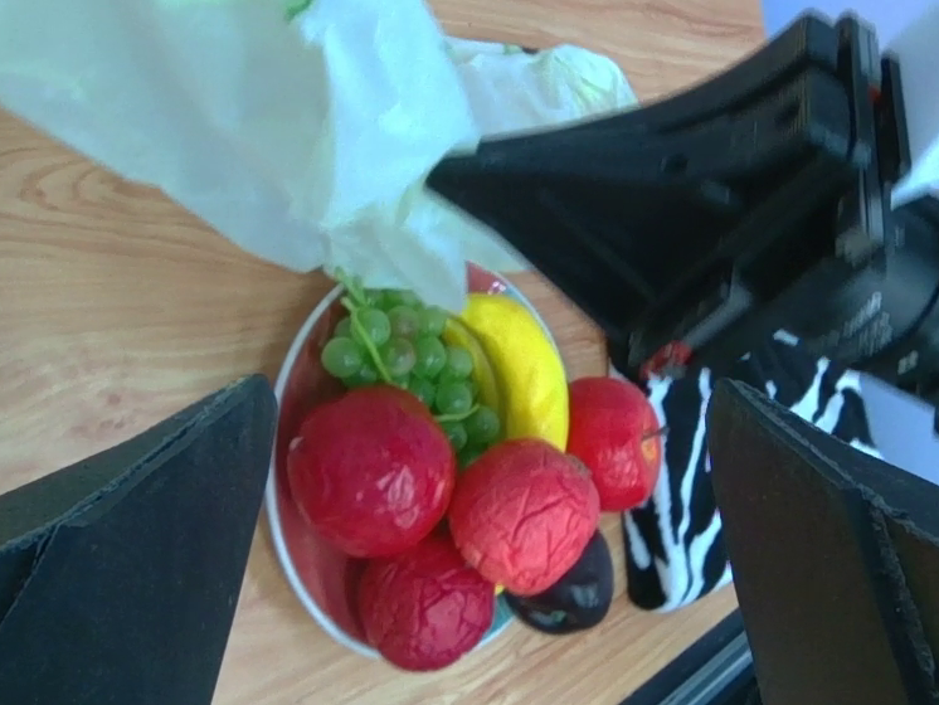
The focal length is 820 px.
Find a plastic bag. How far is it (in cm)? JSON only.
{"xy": [295, 61], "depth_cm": 21.4}
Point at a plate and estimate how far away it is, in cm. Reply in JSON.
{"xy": [322, 570], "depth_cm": 38.6}
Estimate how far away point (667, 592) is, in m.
0.579
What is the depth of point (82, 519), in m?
0.085
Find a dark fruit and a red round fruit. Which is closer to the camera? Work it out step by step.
Dark fruit: pixel (568, 608), depth ≈ 42.8 cm
Red round fruit: pixel (373, 455), depth ≈ 34.6 cm
Depths: 34.6 < 42.8
Closer: red round fruit
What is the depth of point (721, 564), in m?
0.622
